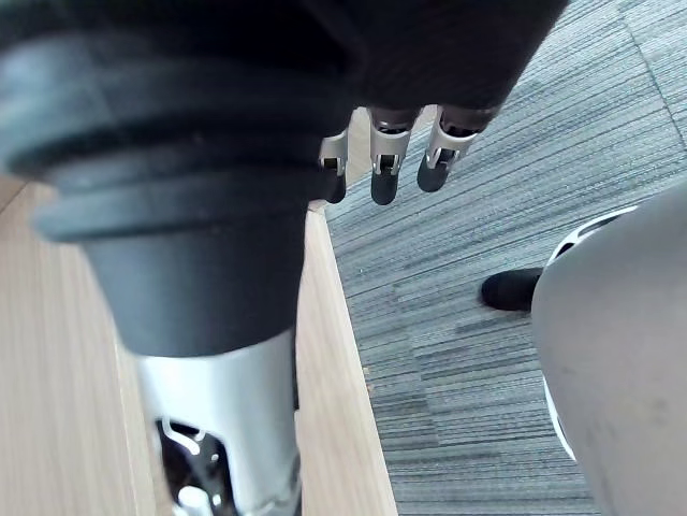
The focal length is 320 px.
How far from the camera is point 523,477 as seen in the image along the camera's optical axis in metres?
0.529

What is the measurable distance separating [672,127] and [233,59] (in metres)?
0.696

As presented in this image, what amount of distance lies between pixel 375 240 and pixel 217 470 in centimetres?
66.1

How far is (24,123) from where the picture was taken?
4.2 cm

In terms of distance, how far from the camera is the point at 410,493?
24.37 inches

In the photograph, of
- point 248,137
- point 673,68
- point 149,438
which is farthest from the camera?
point 673,68

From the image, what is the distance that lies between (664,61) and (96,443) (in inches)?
36.29

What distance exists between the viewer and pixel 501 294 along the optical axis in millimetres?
549

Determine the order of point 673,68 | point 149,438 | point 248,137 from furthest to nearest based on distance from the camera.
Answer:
point 673,68
point 149,438
point 248,137

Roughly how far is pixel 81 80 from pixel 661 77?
742mm

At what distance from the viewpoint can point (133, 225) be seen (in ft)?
0.153

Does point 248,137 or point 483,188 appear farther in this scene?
point 483,188

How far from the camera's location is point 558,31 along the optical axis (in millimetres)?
553

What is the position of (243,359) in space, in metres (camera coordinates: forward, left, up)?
(0.058, 0.016, -0.016)

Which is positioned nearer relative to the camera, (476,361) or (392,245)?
(476,361)

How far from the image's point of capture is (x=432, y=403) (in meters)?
0.614

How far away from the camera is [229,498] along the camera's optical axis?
6.3 centimetres

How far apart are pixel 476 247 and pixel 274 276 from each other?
1.986ft

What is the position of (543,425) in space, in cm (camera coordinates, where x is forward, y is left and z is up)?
(52.3, -33.9, -25.0)

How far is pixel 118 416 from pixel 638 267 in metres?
0.418

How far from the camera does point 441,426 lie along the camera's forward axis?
60.2 cm

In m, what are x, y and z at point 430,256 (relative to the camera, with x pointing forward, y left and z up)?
(0.639, -0.190, 0.028)

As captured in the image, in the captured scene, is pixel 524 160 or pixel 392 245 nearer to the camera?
pixel 524 160
